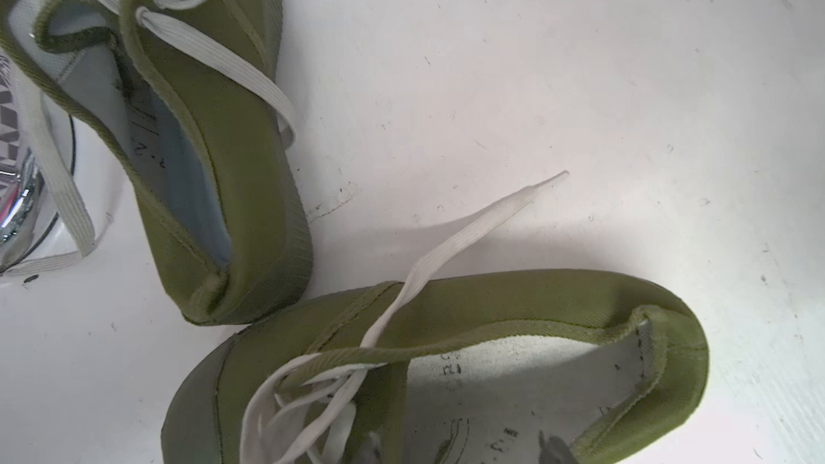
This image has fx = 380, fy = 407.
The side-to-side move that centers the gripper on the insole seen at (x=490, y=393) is 0.032 metres to the right.
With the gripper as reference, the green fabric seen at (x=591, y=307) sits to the right.
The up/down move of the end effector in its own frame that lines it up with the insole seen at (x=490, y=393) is 0.073 metres down.
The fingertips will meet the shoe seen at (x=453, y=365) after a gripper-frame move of 0.013 metres to the right, 0.064 metres down and 0.085 metres forward.
